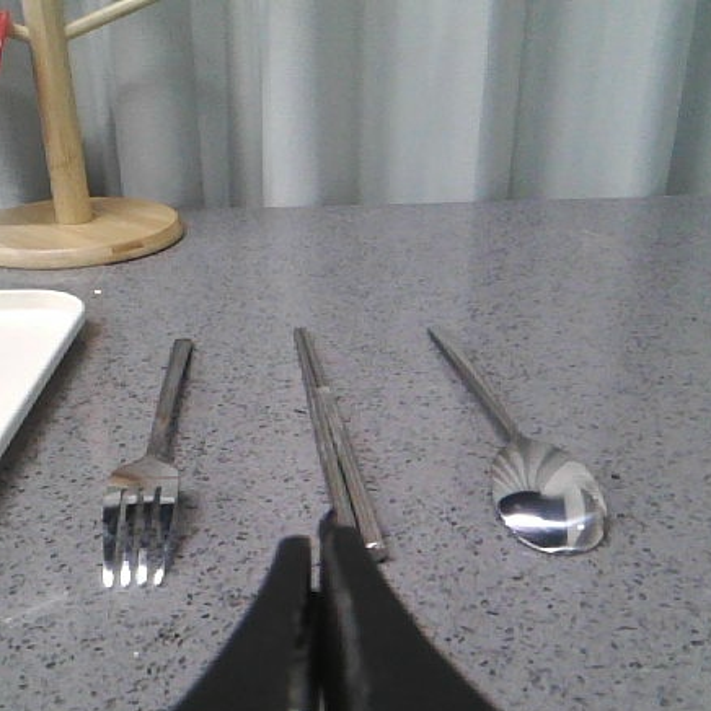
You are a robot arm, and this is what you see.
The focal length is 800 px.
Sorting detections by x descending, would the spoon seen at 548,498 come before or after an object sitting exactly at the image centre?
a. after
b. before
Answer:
b. before
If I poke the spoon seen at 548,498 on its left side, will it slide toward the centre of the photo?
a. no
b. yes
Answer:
a. no
